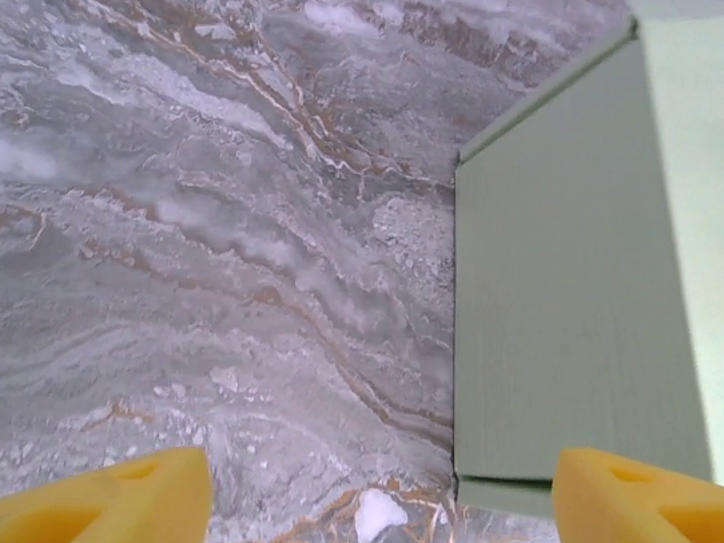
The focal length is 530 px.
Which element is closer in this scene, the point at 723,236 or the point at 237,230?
the point at 723,236

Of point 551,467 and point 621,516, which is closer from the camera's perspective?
point 621,516

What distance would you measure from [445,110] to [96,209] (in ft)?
0.556

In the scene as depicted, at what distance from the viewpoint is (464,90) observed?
27.7cm

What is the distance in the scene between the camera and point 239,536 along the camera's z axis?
0.562 ft

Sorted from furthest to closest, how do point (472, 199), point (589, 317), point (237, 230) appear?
1. point (472, 199)
2. point (237, 230)
3. point (589, 317)

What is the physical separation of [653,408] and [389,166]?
0.487 feet

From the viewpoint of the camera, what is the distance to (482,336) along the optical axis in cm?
21.4

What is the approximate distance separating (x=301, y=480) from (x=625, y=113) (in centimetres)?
16.6

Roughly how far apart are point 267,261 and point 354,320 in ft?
0.137

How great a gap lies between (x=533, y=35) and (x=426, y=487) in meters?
0.267

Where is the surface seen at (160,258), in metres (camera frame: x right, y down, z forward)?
(-0.071, -0.004, 0.186)

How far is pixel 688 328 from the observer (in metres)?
0.136

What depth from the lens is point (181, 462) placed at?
0.272 ft

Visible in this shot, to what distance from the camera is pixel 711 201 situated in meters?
0.148

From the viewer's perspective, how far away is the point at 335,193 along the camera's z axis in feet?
0.737

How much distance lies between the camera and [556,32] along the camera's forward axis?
1.079ft

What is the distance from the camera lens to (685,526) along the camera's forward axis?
68mm

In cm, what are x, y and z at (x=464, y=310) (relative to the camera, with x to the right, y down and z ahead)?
(4.5, 1.7, 23.0)

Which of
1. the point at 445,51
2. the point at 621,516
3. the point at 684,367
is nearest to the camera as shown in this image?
the point at 621,516

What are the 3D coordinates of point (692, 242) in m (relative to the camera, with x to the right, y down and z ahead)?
(0.093, -0.008, 0.144)

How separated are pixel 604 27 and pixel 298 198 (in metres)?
0.274

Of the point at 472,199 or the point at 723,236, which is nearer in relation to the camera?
the point at 723,236
